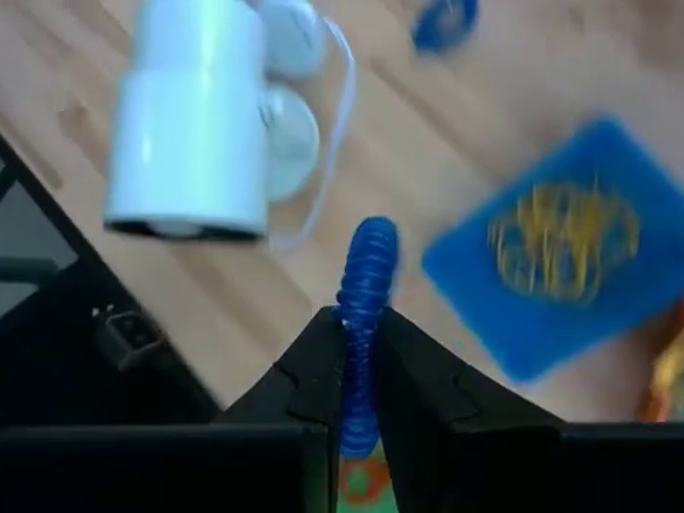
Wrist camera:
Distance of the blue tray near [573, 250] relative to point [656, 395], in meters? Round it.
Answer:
0.11
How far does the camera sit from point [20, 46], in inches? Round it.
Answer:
19
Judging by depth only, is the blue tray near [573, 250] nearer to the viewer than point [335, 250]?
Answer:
Yes.
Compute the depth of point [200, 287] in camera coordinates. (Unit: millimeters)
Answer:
449
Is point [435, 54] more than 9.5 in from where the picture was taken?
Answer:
Yes.
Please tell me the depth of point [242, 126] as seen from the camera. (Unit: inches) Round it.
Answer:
11
